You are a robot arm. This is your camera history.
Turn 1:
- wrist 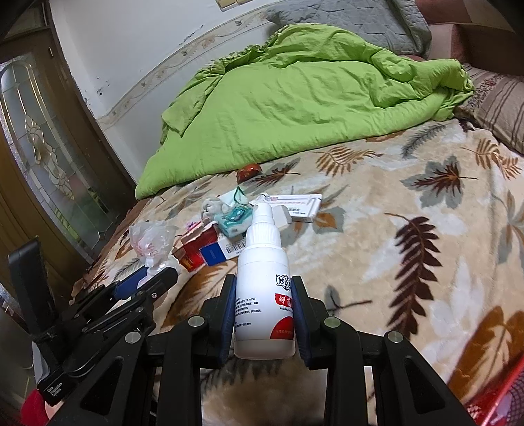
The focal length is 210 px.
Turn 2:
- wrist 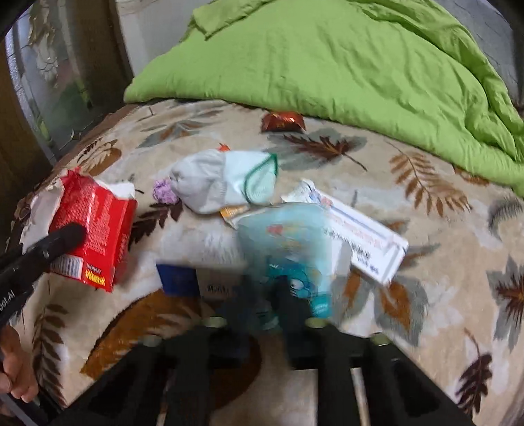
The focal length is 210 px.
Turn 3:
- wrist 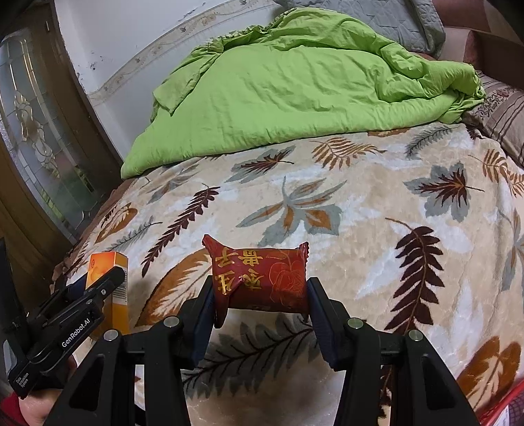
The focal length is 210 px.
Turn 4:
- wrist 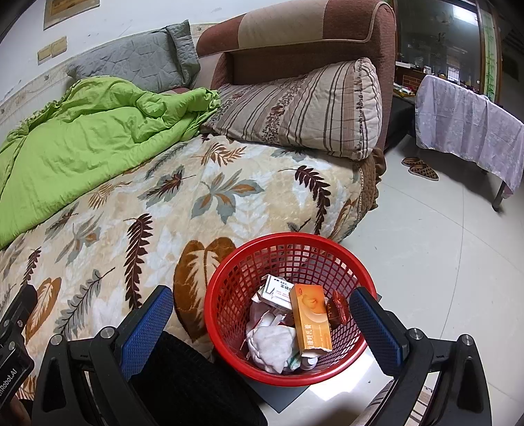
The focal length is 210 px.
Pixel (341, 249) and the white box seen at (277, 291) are 0.113m apart.
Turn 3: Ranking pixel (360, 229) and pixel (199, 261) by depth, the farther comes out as pixel (199, 261).
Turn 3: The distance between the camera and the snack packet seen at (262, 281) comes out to 0.106m.
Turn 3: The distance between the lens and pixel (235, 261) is 0.117m.
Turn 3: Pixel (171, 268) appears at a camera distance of 0.289m.
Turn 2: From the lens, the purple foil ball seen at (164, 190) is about 0.219m away.
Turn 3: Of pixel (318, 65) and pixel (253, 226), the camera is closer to pixel (253, 226).
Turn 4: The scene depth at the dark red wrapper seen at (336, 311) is 0.250m.
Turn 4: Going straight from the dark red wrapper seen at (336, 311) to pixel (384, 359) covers 0.208m.
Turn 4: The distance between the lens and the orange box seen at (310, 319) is 0.252m.
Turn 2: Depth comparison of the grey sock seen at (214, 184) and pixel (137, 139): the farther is pixel (137, 139).
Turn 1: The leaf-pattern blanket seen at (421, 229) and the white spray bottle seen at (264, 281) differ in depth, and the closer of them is the white spray bottle.
